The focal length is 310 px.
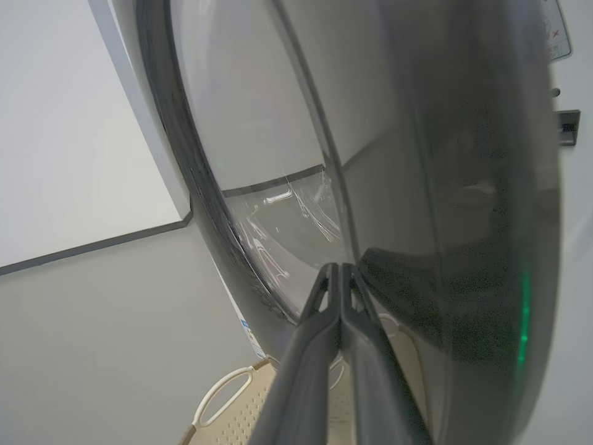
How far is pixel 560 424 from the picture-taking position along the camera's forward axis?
23.4 cm

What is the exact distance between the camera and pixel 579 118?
15.3 centimetres

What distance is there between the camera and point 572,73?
0.481 ft

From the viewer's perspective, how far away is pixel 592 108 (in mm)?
147

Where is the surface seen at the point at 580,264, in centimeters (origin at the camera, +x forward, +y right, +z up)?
(17.4, 18.1, -2.7)

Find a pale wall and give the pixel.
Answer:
[28,142]

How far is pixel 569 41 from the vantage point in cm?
14.2

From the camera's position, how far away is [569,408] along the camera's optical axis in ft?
0.730

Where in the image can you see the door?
[466, 260]

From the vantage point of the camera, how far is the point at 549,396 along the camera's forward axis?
0.230 metres

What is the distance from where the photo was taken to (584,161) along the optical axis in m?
0.159

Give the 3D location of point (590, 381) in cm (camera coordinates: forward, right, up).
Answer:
(20.0, 22.0, -12.0)
